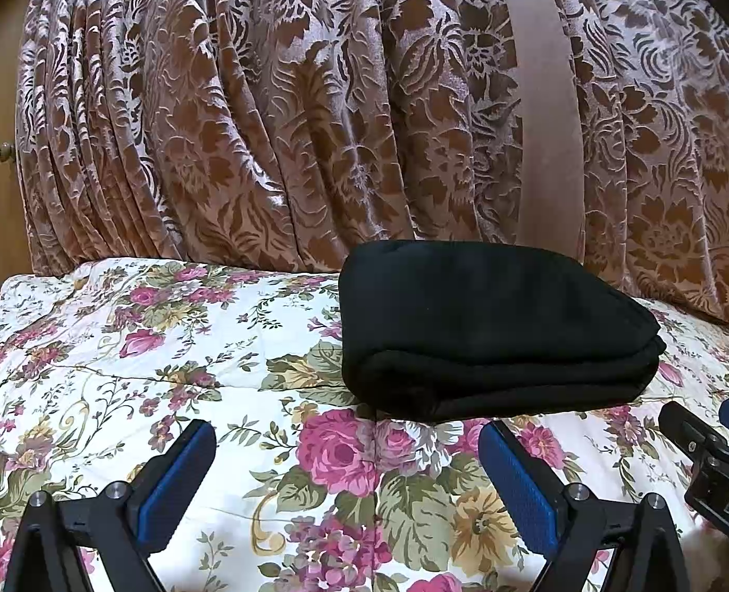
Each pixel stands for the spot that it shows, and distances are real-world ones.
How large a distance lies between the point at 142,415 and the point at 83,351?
175 millimetres

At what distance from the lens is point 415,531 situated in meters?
0.121

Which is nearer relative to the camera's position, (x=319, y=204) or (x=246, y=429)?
(x=246, y=429)

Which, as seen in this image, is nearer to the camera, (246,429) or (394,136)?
(246,429)

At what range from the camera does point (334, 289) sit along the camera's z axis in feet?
1.286

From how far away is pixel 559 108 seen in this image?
1.008 ft

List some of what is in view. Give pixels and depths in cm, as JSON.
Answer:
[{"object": "brown patterned curtain", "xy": [244, 120], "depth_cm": 37.9}, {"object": "floral bedspread", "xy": [114, 372], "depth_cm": 22.3}, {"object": "black pants", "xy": [496, 324], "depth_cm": 21.5}]

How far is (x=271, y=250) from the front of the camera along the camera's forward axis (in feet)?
1.579

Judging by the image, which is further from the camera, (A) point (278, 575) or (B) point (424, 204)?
(B) point (424, 204)

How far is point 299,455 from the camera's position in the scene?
0.529 ft

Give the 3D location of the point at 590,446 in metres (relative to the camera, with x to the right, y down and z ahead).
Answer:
(0.157, 0.097, 0.162)

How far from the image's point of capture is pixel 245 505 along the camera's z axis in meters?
0.129

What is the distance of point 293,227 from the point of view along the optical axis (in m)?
0.465

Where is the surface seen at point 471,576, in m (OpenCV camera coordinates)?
(0.050, 0.121, 0.095)

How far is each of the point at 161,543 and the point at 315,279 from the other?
0.386 metres

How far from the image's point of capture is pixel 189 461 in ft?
0.262

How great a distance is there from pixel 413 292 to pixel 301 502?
0.164 m

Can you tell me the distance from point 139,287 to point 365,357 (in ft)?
1.315
